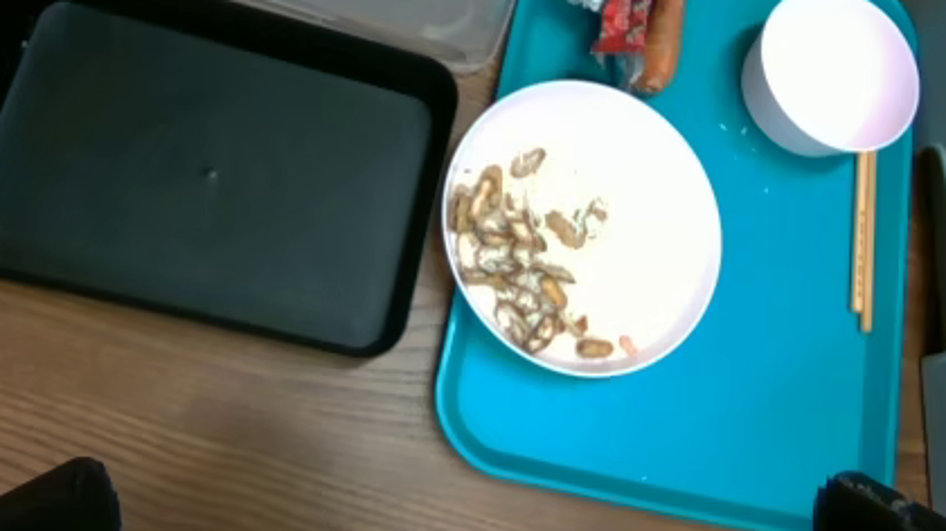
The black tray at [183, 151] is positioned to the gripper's left.
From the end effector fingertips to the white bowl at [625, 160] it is 405 mm.
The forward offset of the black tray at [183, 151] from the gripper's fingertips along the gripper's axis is 350 mm.
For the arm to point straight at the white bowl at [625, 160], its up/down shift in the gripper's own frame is 90 mm down.
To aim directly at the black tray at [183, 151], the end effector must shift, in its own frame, down.
